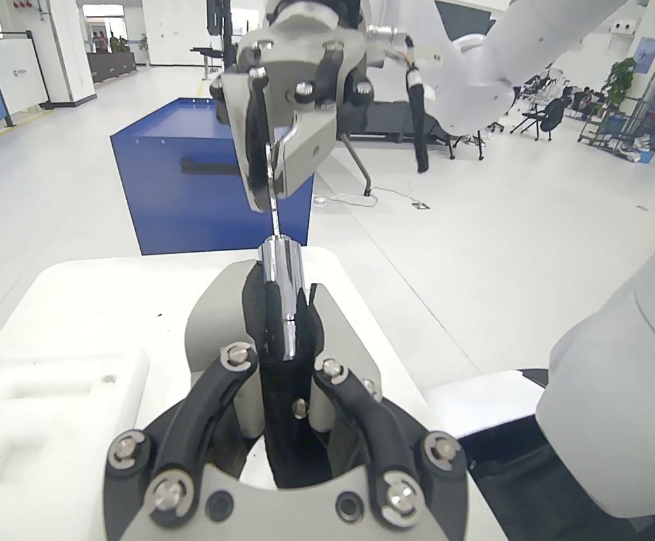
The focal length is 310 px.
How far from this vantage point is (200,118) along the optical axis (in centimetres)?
82.4

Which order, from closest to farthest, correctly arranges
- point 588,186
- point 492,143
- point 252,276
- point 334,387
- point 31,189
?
point 334,387
point 252,276
point 31,189
point 588,186
point 492,143

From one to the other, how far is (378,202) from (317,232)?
760 millimetres

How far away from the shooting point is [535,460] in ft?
2.094

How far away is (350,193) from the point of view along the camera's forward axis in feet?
8.791

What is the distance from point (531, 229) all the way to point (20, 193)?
12.971 feet

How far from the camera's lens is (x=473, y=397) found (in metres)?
0.734

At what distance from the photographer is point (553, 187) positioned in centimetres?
349.6

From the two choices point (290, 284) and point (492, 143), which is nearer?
point (290, 284)

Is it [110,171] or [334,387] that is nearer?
[334,387]

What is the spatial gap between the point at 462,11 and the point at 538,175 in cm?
194.4

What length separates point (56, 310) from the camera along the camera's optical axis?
437 mm

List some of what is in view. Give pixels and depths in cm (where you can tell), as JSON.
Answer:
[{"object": "chrome cylinder", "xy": [281, 276], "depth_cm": 12.1}, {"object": "key", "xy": [274, 212]}]

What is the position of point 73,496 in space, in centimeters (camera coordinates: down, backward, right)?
(20.1, -21.8, -22.4)

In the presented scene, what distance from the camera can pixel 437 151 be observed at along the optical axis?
4164 millimetres

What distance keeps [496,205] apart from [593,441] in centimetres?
290.9

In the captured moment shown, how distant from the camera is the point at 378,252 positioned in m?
1.928

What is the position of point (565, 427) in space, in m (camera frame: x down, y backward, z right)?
(0.171, -0.336, 0.262)
